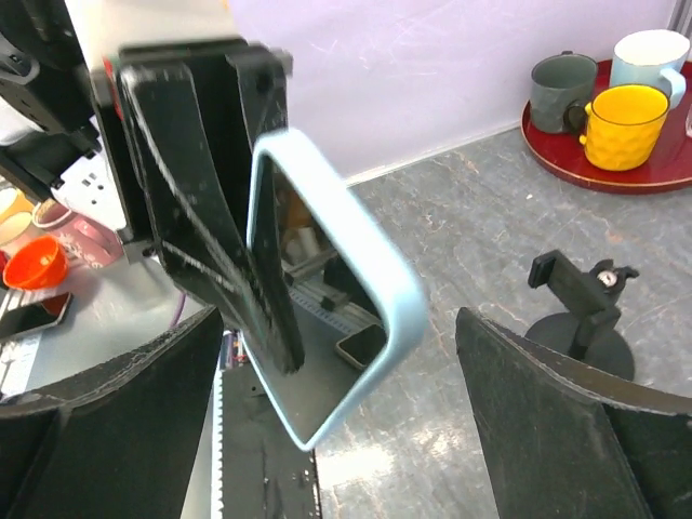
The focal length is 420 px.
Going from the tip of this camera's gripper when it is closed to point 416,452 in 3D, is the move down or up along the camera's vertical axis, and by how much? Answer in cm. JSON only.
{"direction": "down", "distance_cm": 19.0}

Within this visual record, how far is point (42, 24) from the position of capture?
187mm

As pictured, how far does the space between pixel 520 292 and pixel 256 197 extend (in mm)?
476

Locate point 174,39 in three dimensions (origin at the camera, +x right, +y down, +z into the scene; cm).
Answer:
(-6.3, -8.3, 15.7)

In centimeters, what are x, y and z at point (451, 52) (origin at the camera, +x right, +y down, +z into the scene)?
(17.0, -32.9, 66.5)

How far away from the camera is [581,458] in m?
0.072

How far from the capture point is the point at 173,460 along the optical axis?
10.7cm

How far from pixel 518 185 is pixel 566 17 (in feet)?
0.902

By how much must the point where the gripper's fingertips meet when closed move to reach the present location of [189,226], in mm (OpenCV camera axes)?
(-67, -36, 39)

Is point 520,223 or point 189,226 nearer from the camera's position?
point 189,226

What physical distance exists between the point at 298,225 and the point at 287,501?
437mm

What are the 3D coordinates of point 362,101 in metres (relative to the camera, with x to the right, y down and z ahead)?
(0.031, -0.266, 0.705)

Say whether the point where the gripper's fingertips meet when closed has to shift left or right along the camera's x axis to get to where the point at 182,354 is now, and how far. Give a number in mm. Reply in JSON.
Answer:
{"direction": "left", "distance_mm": 42}

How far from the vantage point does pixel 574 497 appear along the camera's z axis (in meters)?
0.075

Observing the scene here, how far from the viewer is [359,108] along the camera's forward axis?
28.15 inches

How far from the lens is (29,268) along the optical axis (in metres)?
0.783

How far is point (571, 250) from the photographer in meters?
0.553

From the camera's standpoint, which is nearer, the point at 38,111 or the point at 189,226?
the point at 189,226

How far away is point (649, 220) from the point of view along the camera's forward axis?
0.546 metres

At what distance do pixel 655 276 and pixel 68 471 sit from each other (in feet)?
1.976

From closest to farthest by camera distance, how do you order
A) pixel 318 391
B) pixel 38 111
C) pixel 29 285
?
pixel 318 391 → pixel 38 111 → pixel 29 285

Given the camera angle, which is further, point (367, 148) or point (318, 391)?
point (367, 148)

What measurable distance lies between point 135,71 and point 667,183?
2.078 feet

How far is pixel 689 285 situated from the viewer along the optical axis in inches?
19.03

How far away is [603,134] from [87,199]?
2.108ft

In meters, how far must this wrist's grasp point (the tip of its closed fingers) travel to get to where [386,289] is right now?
0.054

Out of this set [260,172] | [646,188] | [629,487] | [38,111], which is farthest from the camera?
[646,188]
